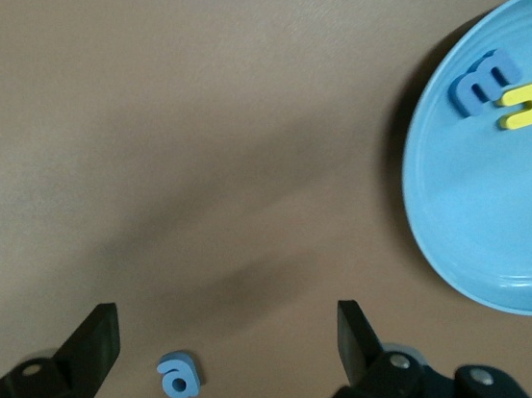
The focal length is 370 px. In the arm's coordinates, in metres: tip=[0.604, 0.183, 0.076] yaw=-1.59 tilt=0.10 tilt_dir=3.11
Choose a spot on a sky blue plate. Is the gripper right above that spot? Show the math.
Sky blue plate: pixel (480, 182)
Spot straight below the gripper: (235, 237)
Offset right in the image: about 0.154 m
Offset up in the image: about 0.036 m
Image right, in the arm's axes = (cos(yaw), sin(yaw)) = (cos(-1.59), sin(-1.59)) = (-0.019, -1.000)
Image up, in the arm's axes = (-sin(yaw), cos(yaw)) = (1.000, -0.019)
Move = offset right * image right + offset up * image up = 0.154 * (-0.019, -1.000) + 0.036 * (1.000, -0.019) = (0.033, -0.155) m
New position = tip + move = (0.604, 0.183) + (0.033, -0.155) = (0.637, 0.028) m
Length of the move = sqrt(0.033^2 + (-0.155)^2) = 0.158 m
Lined up (within 0.02 m)? 0.158 >= 0.02, so no
